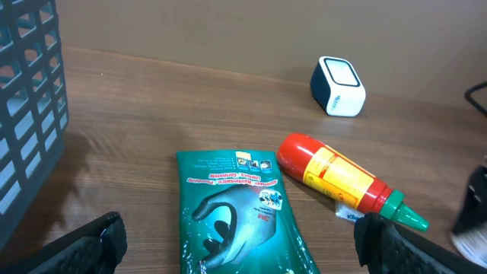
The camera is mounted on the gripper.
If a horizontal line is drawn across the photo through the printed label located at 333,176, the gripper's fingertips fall below it.
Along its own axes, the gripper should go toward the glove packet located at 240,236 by 4 mm left and 124 mm down.
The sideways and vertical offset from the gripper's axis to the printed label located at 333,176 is 107 mm right and 100 mm down.
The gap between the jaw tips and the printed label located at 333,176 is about 229 mm.
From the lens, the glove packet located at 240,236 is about 246 mm away.
